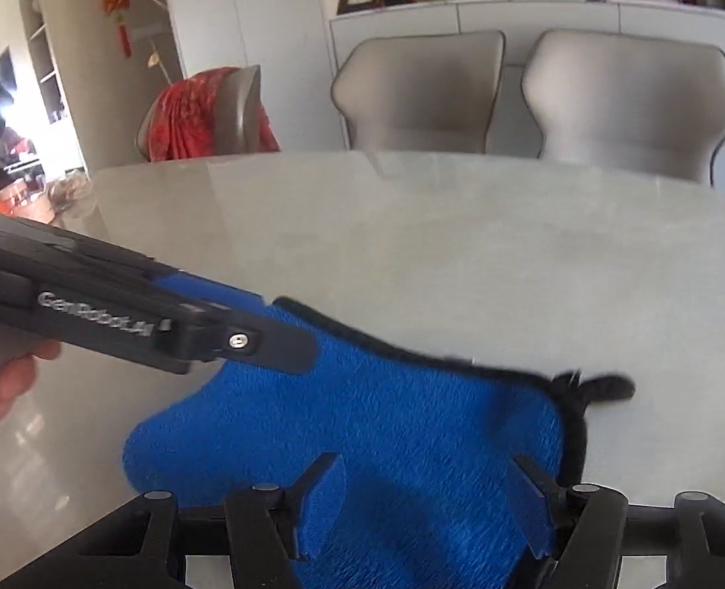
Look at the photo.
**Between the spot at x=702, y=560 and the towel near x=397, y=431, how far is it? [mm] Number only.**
164

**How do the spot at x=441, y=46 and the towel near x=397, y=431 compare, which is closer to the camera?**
towel near x=397, y=431

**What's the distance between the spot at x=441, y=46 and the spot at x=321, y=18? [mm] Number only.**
519

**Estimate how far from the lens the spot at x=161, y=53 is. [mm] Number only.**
1865

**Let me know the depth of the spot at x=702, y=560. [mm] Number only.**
54

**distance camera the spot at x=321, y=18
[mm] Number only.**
1407

